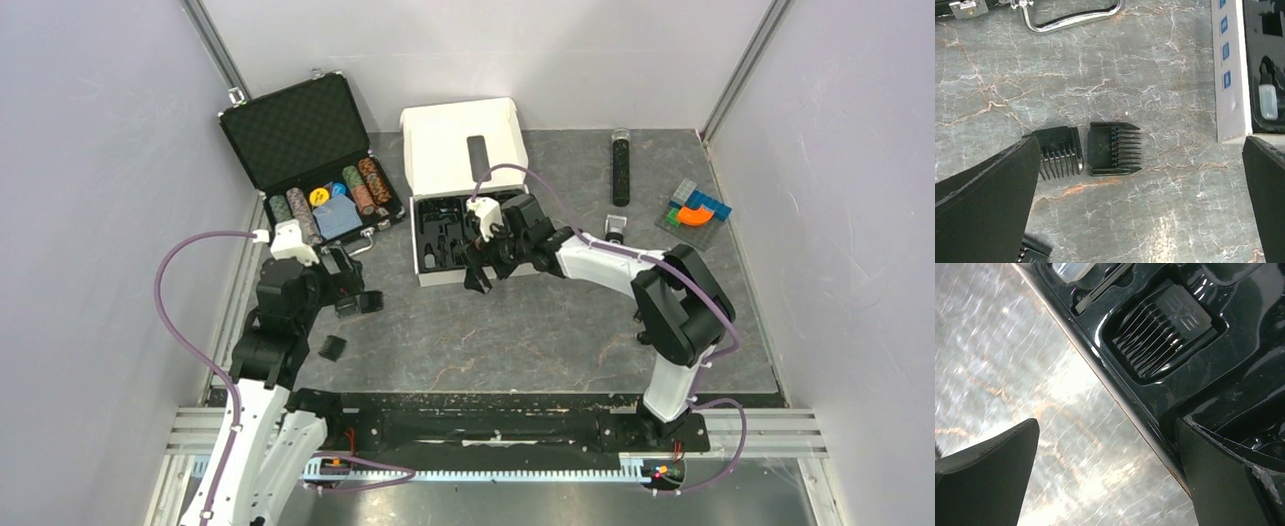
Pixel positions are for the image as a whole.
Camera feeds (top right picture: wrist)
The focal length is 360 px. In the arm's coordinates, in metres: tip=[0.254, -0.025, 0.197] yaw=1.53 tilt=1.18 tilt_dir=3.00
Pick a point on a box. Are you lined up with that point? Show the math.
Box: at (1227, 113)
Where the gripper would land if lowered vertically: (1094, 177)
Offset right in the image ≈ 0.126 m
Offset up in the image ≈ 0.063 m
Image right, in the arm's axes = (cos(yaw), sin(yaw)) = (cos(1.53), sin(1.53)) = (0.041, 0.999)
Image up, in the arm's axes = (-sin(yaw), cos(yaw)) = (-0.999, 0.041)
Move = offset right × image right + offset up × image up = 0.126 × (0.041, 0.999) + 0.063 × (-0.999, 0.041) = (-0.058, 0.128) m
Target = tip + move = (0.254, -0.025) + (-0.058, 0.128) = (0.196, 0.103) m
Length of the move = √((-0.058)² + 0.128²) = 0.141 m
Lined up (within 0.02 m)? 0.141 ≥ 0.02, so no
